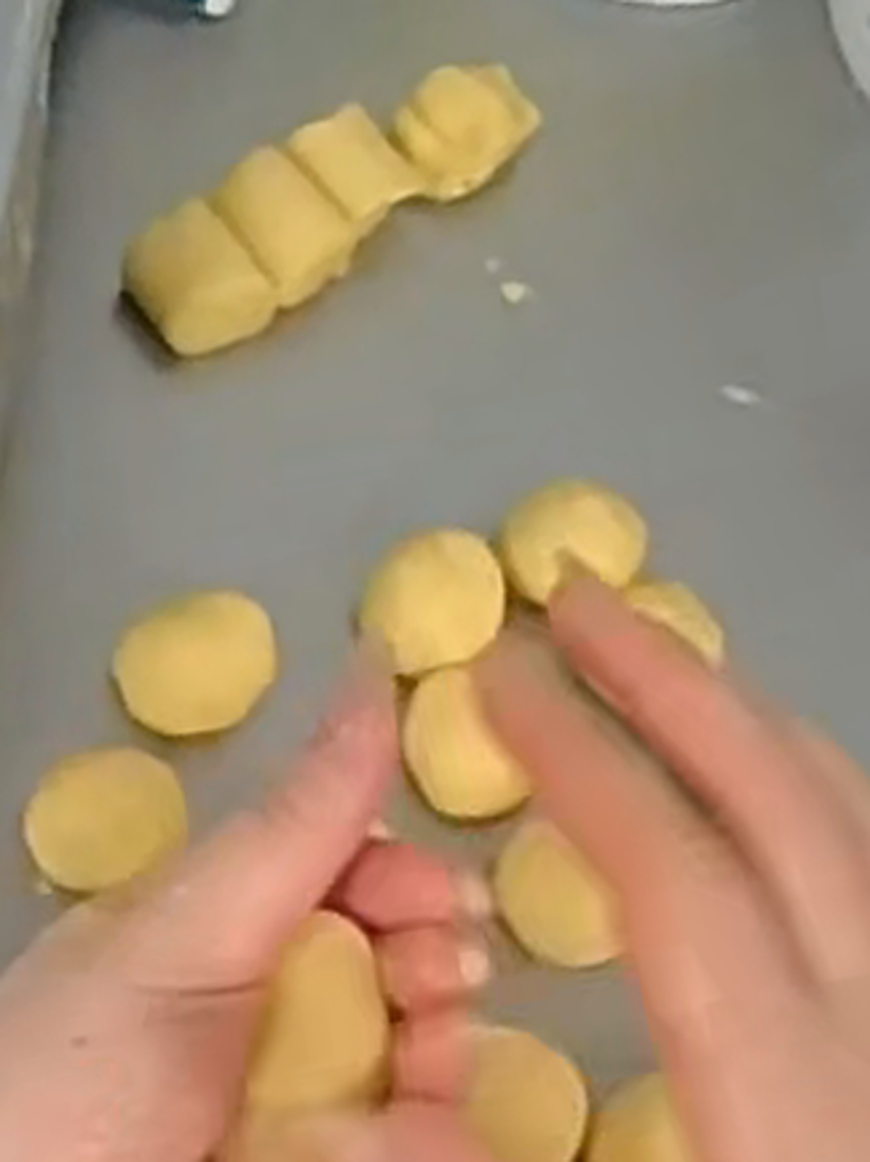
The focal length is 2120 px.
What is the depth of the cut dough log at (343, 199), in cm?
69.5
